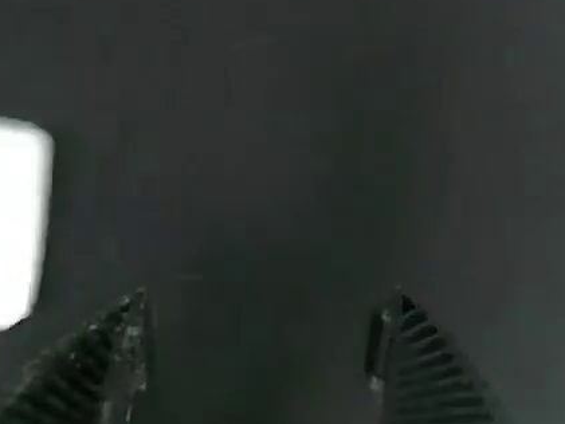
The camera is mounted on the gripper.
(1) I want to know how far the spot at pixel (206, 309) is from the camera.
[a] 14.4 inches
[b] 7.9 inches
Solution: b
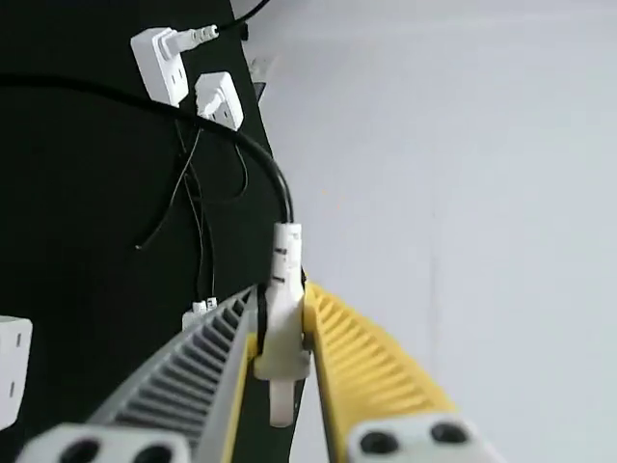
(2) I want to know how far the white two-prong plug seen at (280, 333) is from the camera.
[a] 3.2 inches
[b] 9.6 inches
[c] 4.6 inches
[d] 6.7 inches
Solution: c
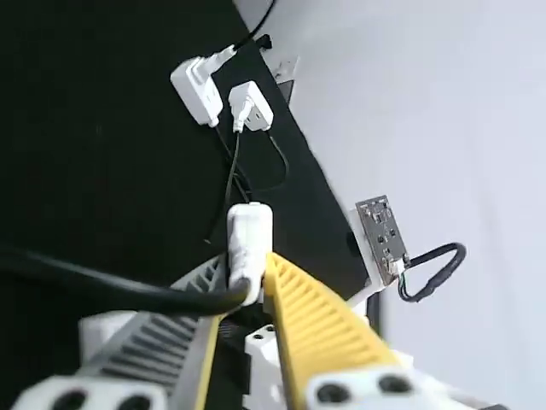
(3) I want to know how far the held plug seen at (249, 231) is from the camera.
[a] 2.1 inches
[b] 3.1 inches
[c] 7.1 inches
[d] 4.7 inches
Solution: d
